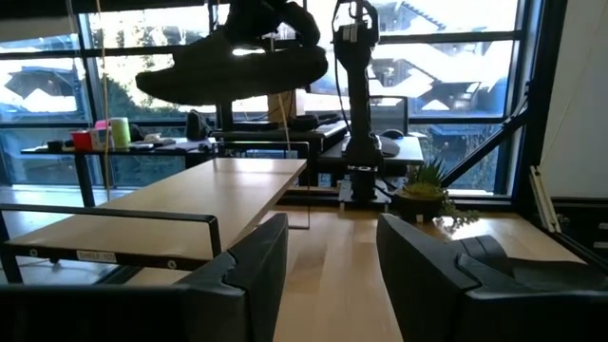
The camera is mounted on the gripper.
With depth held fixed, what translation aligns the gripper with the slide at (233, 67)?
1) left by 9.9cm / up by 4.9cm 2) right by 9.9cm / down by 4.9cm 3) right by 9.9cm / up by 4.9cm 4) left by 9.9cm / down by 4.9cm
1
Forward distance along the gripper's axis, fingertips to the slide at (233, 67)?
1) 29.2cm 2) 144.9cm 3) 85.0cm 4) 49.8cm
1
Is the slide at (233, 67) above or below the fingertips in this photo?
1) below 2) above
2
